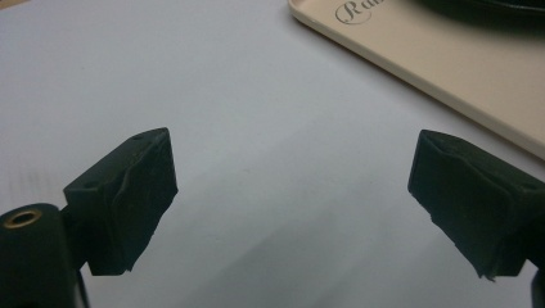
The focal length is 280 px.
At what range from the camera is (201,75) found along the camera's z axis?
0.207m

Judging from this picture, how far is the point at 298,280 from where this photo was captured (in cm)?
11.7

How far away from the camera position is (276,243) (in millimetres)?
127

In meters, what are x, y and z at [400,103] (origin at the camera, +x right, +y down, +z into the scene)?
(0.080, -0.032, 0.175)

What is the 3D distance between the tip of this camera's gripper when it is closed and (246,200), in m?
0.044

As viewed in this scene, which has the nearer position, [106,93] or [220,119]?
[220,119]

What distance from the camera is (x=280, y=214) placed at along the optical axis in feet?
0.445

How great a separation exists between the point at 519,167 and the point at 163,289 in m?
0.182

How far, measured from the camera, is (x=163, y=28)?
0.829ft

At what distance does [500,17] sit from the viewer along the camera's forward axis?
219 millimetres

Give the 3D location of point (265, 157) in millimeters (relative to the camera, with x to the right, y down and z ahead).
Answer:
(-4, 2, 157)

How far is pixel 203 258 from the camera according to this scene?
126mm

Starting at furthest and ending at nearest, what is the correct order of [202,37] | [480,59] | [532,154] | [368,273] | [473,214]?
1. [202,37]
2. [480,59]
3. [532,154]
4. [368,273]
5. [473,214]

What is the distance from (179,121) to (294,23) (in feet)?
0.445

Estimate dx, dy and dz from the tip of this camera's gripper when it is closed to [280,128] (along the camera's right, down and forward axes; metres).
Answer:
(-0.005, -0.017, 0.057)

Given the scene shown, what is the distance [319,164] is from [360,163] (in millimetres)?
22

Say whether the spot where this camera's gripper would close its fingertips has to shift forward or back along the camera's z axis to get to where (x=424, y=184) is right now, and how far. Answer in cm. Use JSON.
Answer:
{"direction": "back", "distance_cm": 2.2}

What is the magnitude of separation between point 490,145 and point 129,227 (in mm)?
176

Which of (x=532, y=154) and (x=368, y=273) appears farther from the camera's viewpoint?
(x=532, y=154)

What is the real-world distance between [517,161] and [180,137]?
186 mm

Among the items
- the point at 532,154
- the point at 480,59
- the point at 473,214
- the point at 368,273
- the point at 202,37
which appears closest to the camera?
the point at 473,214

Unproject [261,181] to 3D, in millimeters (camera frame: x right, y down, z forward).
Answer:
(-6, 14, 148)

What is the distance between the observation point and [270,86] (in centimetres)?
19.3

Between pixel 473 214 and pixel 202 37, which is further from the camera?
pixel 202 37

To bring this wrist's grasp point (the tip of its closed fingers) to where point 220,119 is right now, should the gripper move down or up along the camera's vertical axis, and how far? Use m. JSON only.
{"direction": "up", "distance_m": 0.024}

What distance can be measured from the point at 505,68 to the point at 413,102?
2.76 inches

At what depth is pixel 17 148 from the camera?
17.7cm
